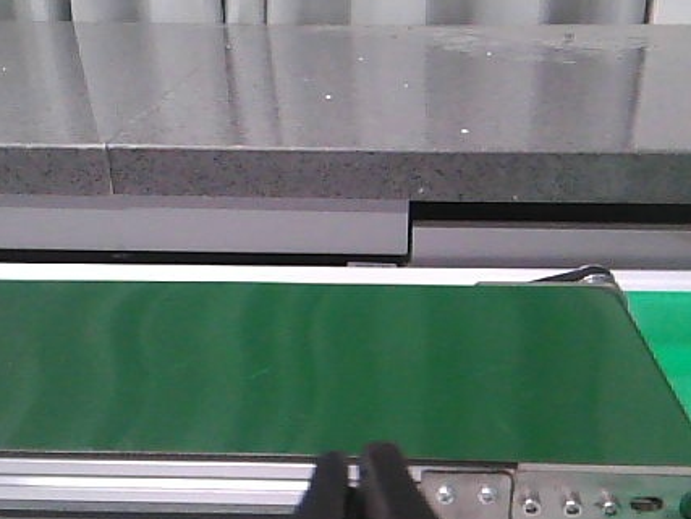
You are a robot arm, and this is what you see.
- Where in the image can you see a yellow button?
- The camera can't see the yellow button from here.
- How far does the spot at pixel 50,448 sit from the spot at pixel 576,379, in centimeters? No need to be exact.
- Just about 22 centimetres.
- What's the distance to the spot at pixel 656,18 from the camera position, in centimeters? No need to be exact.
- Approximately 109 centimetres.
